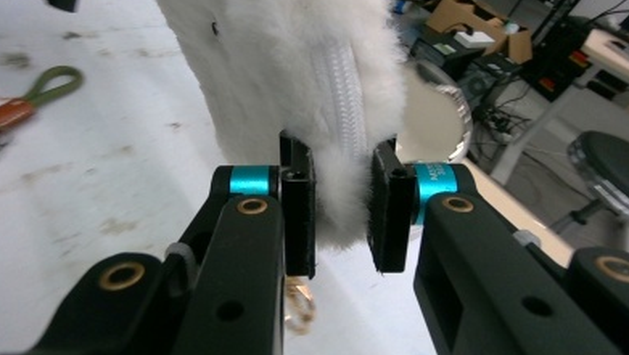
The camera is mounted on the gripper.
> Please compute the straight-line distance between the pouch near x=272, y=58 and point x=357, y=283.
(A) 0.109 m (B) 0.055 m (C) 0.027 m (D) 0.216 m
D
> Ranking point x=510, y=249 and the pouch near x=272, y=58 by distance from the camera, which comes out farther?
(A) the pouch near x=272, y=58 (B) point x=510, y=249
A
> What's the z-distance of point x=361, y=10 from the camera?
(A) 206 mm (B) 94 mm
B
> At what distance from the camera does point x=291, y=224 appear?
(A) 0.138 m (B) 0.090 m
B
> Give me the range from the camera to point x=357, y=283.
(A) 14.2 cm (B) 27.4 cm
B
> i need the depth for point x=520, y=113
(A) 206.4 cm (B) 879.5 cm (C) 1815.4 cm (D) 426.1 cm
A
